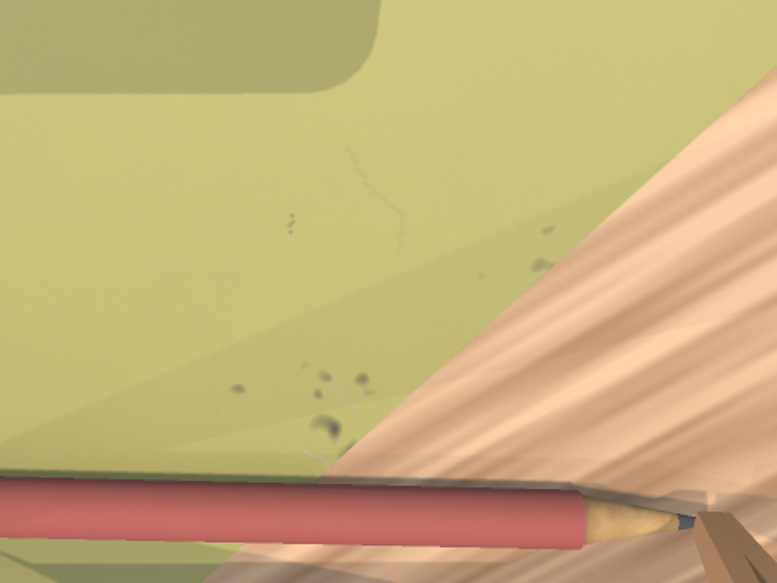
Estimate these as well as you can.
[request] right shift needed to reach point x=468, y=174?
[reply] Yes
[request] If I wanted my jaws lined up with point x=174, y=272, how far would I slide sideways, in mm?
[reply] Left 14 millimeters
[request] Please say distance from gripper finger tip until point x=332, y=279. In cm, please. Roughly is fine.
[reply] About 3 centimeters
